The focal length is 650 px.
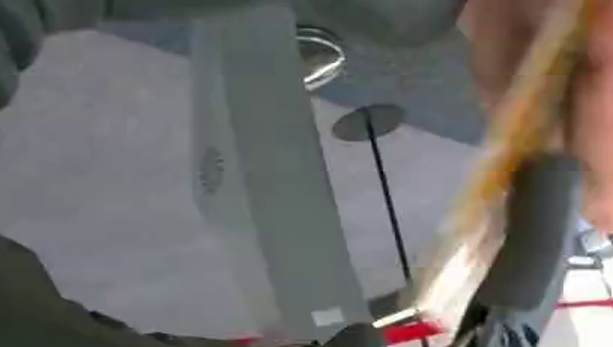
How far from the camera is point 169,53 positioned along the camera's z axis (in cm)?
189.4

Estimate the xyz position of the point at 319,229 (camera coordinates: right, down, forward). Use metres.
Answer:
(0.030, 0.111, 1.303)

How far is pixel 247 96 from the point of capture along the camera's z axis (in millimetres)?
1356

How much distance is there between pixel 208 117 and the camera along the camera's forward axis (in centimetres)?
139.5

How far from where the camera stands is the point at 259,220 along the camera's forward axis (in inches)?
48.86

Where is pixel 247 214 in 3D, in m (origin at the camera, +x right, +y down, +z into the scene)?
(-0.104, 0.077, 1.253)

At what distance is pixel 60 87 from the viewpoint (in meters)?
1.965

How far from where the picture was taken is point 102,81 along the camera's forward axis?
1964mm

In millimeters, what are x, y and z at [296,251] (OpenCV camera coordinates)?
(-14, 149, 1248)

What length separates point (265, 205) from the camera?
1266 millimetres

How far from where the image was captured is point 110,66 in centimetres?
191.0

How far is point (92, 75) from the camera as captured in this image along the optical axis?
6.356ft
